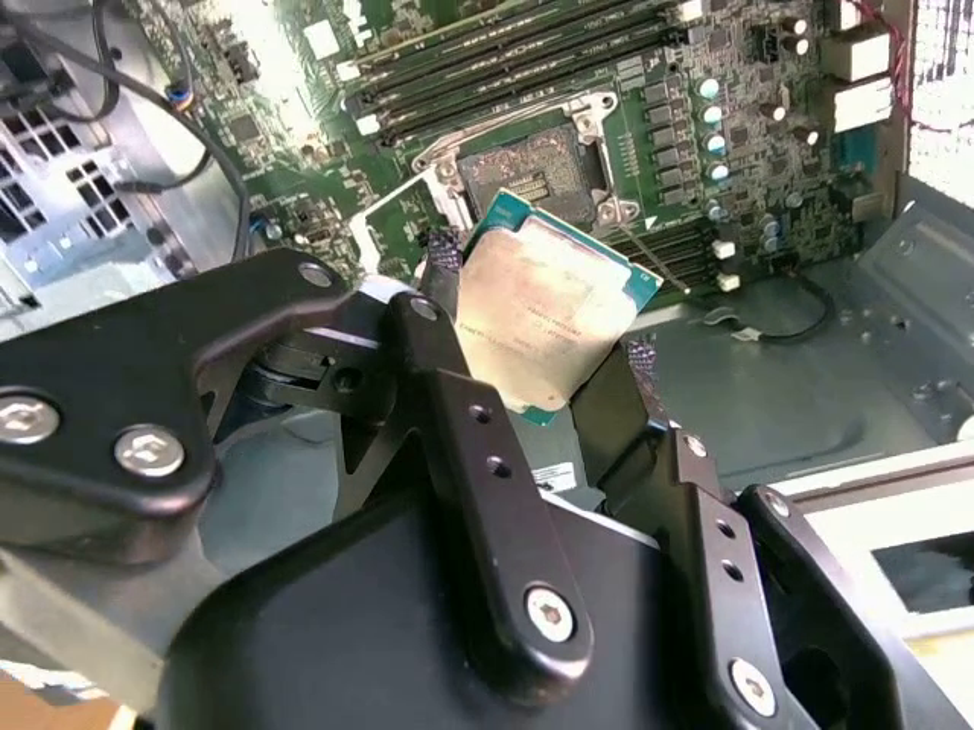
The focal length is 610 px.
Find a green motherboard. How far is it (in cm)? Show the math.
Position in the image: (658, 122)
Opposite edges: (222, 143), (869, 143)
Size in pixels = 869 − 222 = 647 px
Physical size ≈ 31.1 cm
Depth = focal length × physical size / size in pixels = 610 × 31.1 / 647 = 29.3 cm
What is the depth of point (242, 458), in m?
0.365
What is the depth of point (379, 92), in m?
0.274
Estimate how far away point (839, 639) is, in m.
0.089
